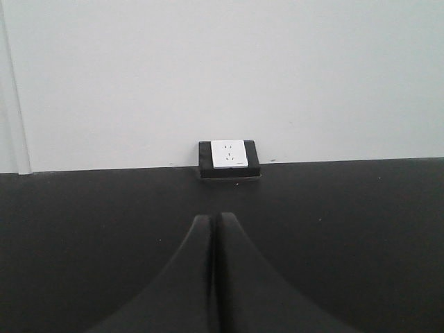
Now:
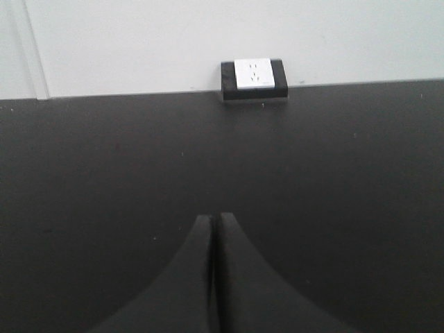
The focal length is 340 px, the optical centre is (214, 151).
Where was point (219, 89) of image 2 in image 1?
[197, 165]
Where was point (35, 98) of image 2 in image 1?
[17, 173]
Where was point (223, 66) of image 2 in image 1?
[200, 146]
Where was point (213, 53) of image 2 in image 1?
[191, 133]
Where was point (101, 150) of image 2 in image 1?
[80, 234]
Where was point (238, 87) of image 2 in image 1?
[215, 165]
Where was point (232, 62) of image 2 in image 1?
[209, 142]
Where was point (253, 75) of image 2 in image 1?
[228, 156]
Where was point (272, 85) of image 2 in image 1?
[246, 165]
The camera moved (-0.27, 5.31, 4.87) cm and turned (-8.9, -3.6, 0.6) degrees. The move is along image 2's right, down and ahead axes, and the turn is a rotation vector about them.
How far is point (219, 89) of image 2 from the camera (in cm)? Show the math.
Same point in image 1: (197, 165)
Lens distortion: small
With the camera's turn undone = (197, 165) rotated by (8.9, 3.6, -0.6) degrees = (218, 112)
Parallax in y = 112 - 89 = 23 px
Pixels from centre = 112 - 151 = -39 px
Depth = (focal length × move down - pixels from centre × move ahead) / parallax = (340 × 5.31 - (-39) × 4.87) / 23 = (1805.4 - (-189.93)) / 23 = 1995.33 / 23 = 86.8 cm
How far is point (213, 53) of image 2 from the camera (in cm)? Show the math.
Same point in image 1: (191, 133)
Lens distortion: small
With the camera's turn undone = (191, 133) rotated by (8.9, 3.6, -0.6) degrees = (212, 79)
Parallax in y = 79 - 53 = 26 px
Pixels from centre = 79 - 151 = -72 px
Depth = (focal length × move down - pixels from centre × move ahead) / parallax = (340 × 5.31 - (-72) × 4.87) / 26 = (1805.4 - (-350.64)) / 26 = 2156.04 / 26 = 82.9 cm
